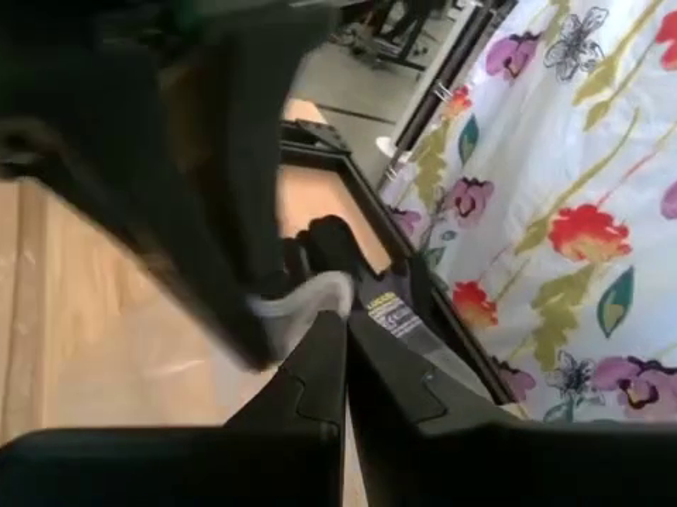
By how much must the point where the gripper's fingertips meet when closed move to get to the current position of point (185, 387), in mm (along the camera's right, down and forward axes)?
(-99, 67, 172)

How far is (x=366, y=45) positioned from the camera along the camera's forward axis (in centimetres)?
437.5

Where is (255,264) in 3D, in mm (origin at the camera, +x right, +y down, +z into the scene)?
(-19, 2, 105)

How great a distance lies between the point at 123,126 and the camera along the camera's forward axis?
7.7 cm

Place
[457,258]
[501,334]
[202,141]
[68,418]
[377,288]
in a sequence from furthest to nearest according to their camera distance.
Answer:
1. [457,258]
2. [501,334]
3. [377,288]
4. [68,418]
5. [202,141]

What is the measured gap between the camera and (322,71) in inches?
145.53

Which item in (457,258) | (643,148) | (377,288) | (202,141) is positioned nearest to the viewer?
(202,141)

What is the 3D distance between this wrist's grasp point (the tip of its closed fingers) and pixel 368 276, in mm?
301

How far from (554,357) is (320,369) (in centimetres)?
123.4

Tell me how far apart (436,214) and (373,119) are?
206.8 cm

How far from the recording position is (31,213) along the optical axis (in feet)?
1.068

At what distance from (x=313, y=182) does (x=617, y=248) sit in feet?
2.735

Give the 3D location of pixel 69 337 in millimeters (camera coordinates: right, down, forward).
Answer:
(-167, 52, 271)

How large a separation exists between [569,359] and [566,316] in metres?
0.104

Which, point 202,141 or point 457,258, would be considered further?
point 457,258

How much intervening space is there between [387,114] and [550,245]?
261.8cm

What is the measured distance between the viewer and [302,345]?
83 mm

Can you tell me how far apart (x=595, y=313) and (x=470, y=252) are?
0.387 metres

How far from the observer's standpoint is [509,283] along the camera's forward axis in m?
1.275

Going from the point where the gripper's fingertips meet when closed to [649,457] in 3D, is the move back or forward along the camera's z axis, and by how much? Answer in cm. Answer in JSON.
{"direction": "back", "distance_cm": 7.2}

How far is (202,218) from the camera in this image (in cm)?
9.4

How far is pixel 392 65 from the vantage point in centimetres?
467.1

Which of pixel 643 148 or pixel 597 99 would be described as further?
pixel 597 99

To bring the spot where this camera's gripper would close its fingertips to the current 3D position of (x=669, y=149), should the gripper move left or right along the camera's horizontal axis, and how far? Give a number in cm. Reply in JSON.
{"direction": "right", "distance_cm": 67.5}

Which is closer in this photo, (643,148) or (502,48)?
(643,148)

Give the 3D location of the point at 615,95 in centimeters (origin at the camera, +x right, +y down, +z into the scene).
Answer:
(62.4, -35.9, 107.3)

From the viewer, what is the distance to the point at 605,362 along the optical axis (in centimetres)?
106.7
